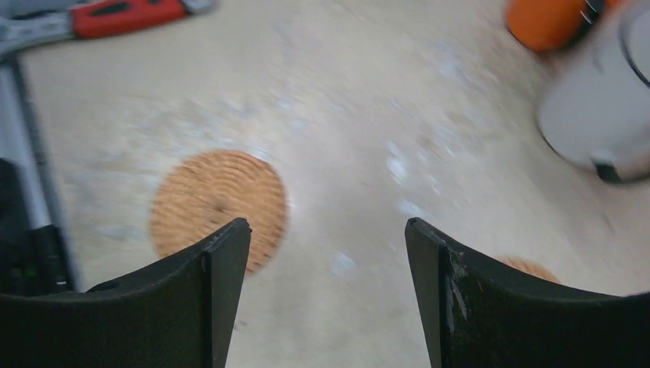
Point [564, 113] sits 0.257 meters from the camera.
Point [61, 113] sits 0.288 meters from the camera.
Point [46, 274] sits 0.243 meters from the camera.
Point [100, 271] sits 0.248 meters from the camera.
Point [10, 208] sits 0.255 meters from the camera.
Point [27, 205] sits 0.261 meters from the camera.
